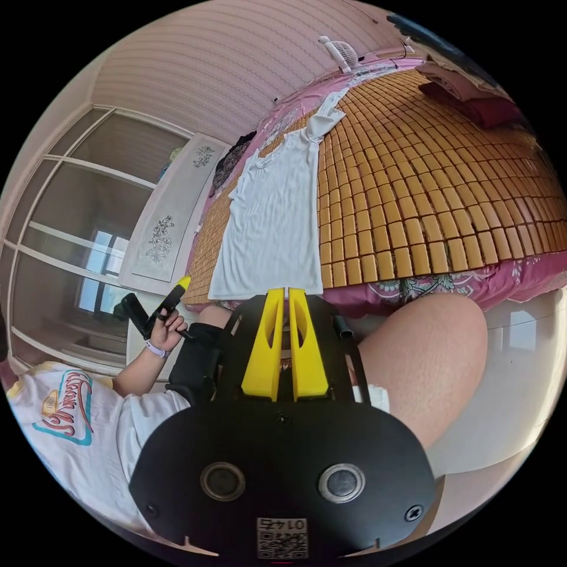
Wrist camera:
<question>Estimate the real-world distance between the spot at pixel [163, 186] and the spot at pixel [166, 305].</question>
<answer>The actual distance between the spot at pixel [163, 186] and the spot at pixel [166, 305] is close to 1.38 metres.</answer>
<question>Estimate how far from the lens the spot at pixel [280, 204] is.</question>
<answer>Measured from the camera, the spot at pixel [280, 204] is 0.39 metres away.</answer>
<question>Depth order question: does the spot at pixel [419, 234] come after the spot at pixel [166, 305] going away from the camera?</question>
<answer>no</answer>
